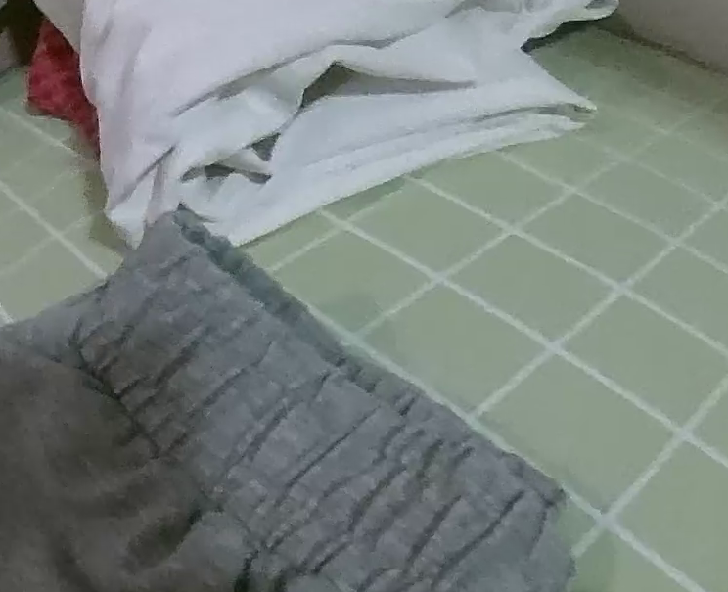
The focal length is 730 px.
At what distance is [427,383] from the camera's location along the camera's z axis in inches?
7.52

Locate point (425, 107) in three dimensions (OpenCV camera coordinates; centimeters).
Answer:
(2.1, -6.9, 25.7)

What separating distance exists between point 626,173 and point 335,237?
11.5cm

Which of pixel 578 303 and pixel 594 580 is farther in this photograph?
pixel 578 303

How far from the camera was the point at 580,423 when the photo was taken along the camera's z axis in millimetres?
177

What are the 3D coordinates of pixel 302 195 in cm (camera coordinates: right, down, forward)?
(-2.1, -3.5, 25.2)

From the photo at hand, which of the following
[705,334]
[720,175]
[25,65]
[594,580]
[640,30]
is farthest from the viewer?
[25,65]

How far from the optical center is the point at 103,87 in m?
0.25

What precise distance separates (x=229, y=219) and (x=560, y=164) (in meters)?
0.12

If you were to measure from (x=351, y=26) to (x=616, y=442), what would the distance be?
154 millimetres

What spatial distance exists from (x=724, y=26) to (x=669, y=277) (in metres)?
0.20

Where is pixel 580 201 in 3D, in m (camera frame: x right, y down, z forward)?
(0.076, -0.036, 0.251)

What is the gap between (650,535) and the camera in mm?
151

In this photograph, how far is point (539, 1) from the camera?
10.32 inches

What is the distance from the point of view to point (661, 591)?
0.458ft

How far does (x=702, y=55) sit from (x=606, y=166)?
147 millimetres

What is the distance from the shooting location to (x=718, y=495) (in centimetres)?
15.7

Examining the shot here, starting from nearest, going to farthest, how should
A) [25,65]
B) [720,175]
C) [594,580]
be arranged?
[594,580]
[720,175]
[25,65]

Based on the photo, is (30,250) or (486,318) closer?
(486,318)

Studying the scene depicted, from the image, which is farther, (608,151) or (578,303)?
(608,151)

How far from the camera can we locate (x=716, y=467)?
163mm

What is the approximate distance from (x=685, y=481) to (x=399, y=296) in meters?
0.10

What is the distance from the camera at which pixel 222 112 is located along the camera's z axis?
22.7 cm
